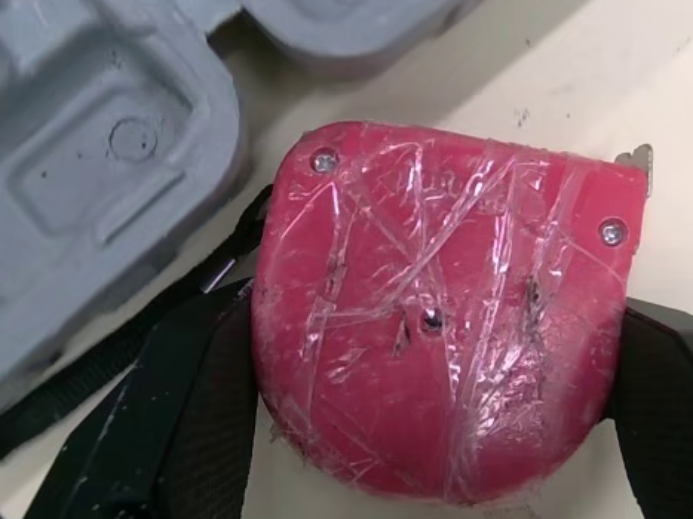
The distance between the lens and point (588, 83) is 0.110 m.
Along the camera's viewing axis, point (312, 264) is 0.086 m out.
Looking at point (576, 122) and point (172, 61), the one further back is point (576, 122).
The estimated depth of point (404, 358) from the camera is 0.083 m.
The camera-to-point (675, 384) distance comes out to 0.072 m.
